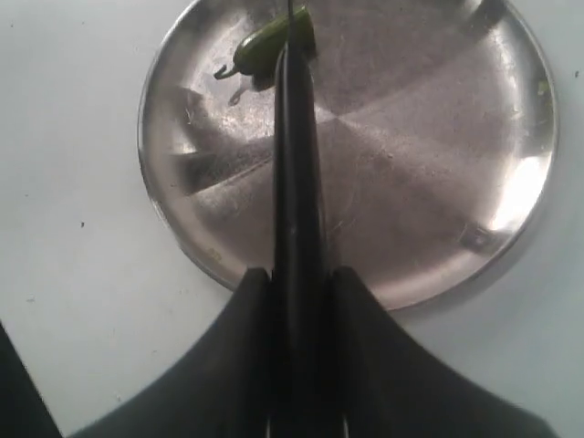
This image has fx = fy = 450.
### Figure out whether the point at <238, 228> or the point at <20, 97> is nearer the camera.
a) the point at <238, 228>
b) the point at <20, 97>
a

### What's the distance to the point at <36, 411> from the camera position?
a) 13 centimetres
b) 27 centimetres
c) 53 centimetres
b

### Work out how far the point at <397, 224> is from the camera's viewpoint.
a) 54 centimetres
b) 102 centimetres
c) 195 centimetres
d) 28 centimetres
d

